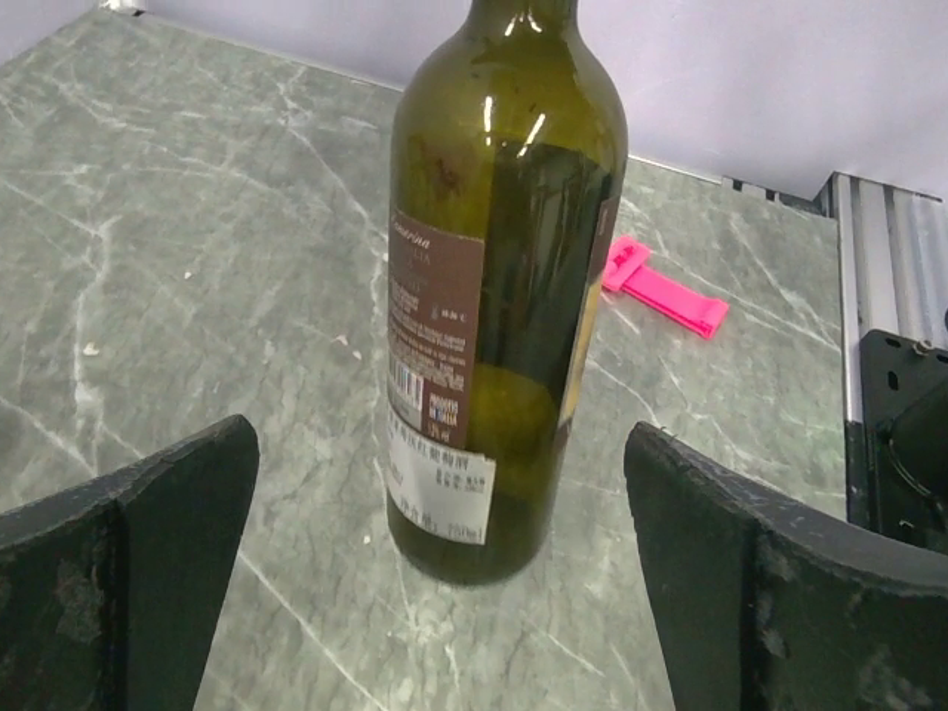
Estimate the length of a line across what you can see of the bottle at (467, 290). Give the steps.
Actual span ≈ 6.8 cm
Edge pixels: (388, 288), (597, 295)
Apparent span = √((597 - 388)² + (295 - 288)²) = 209 px
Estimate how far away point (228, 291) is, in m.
0.42
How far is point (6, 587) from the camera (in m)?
0.07
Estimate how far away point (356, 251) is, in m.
0.45
